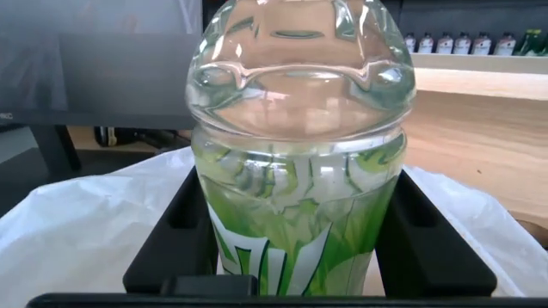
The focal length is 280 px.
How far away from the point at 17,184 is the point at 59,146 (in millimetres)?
93

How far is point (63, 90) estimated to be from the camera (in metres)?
0.335

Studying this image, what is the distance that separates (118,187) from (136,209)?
0.044 ft

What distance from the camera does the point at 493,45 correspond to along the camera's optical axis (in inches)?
56.45

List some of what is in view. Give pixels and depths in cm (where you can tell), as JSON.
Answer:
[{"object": "bag", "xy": [76, 231], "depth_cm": 10.9}, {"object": "bottle", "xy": [298, 163]}]

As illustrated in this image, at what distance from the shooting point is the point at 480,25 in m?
1.426

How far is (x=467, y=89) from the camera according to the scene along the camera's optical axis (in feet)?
0.744

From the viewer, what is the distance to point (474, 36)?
145.2 cm

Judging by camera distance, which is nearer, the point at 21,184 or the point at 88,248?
the point at 88,248

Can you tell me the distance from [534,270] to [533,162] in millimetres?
231

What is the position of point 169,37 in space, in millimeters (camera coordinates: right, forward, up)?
(-112, 302, 126)

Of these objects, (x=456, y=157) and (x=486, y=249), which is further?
(x=456, y=157)

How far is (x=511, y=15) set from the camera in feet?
4.476

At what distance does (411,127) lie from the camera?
1.155 feet

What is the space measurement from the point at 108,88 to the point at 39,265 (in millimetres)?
274

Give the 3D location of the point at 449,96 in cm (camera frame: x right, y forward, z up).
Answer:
(20.2, 32.2, 6.6)

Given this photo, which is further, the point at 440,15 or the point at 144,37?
the point at 440,15

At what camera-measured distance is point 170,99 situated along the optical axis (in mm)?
318
